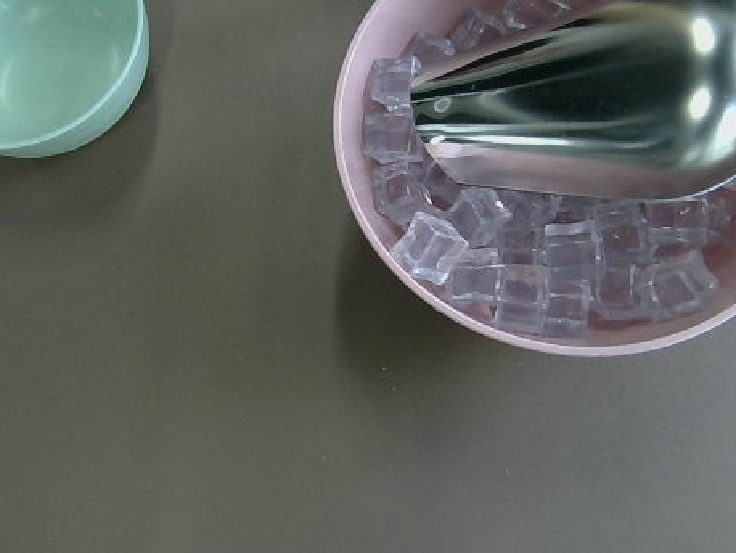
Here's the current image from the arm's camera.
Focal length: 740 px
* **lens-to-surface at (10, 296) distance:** 405 mm
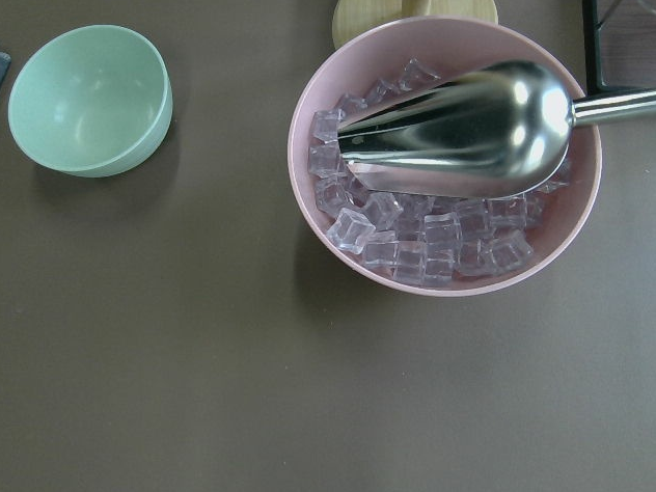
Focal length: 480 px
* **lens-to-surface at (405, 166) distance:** 319 mm
